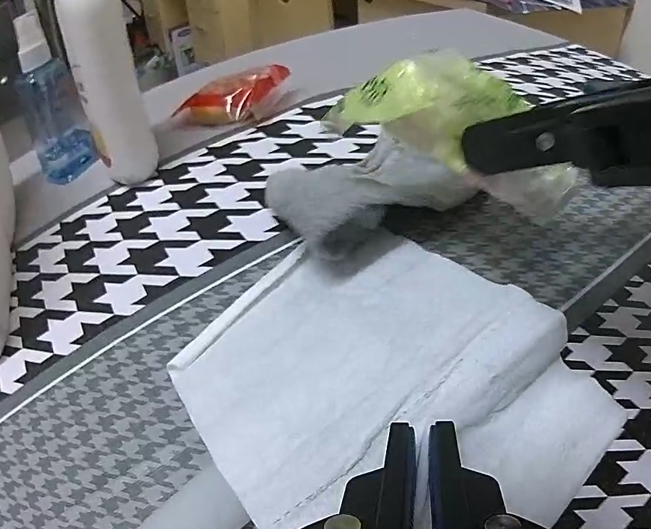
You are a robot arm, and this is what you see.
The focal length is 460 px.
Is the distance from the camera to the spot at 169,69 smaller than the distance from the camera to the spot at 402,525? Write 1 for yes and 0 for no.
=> 0
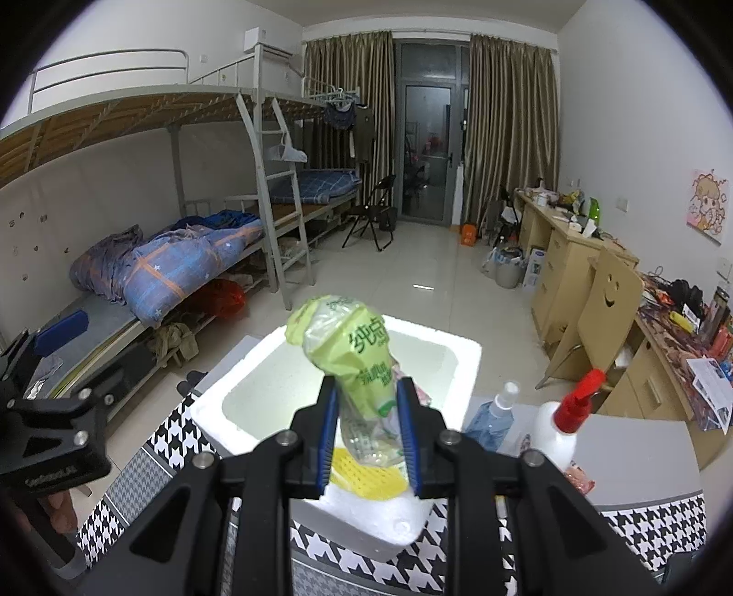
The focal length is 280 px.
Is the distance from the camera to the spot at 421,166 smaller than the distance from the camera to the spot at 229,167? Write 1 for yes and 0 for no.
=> 0
